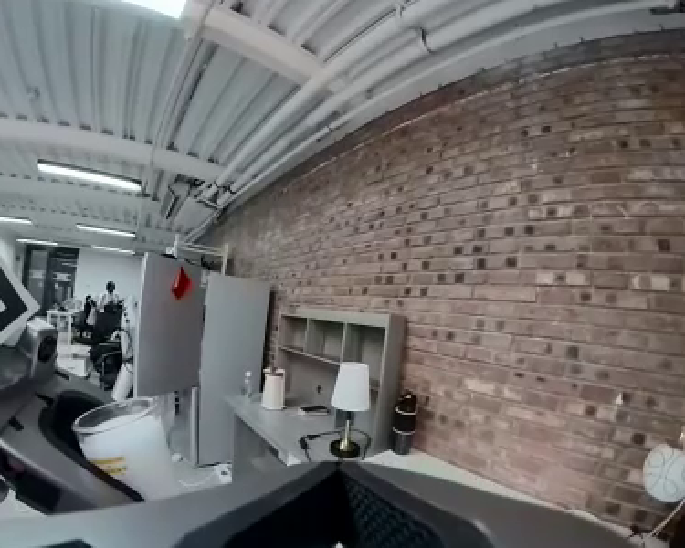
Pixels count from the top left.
| estimated depth of the cup at (125, 435) | 11 centimeters |
| the surface at (475, 340) camera depth | 96 centimeters |
| depth of the surface at (379, 389) | 107 centimeters |
| nearer of the surface at (181, 108) and the surface at (526, 103) | The surface at (526, 103) |
